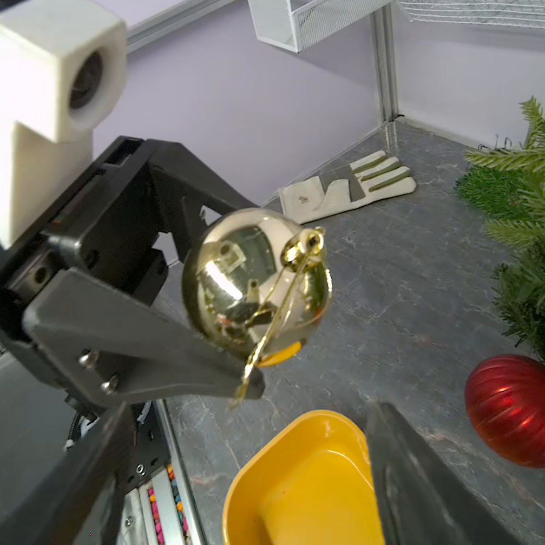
Q1. Relative to the red bauble, which way is the gold ball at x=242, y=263 in the photo: right or left?
A. right
B. left
A1. B.

Q2. Would the gripper fingertips undershoot the gold ball given a forward move of 70 millimeters?
A. No
B. Yes
A2. A.

Q3. To end up at the red bauble, does the gold ball have to move farther from the camera or closer to it?
A. closer
B. farther
A3. B.

Q4. Does the gold ball need to move down or up in the image so that it reaches the red bauble?
A. down
B. up
A4. A.

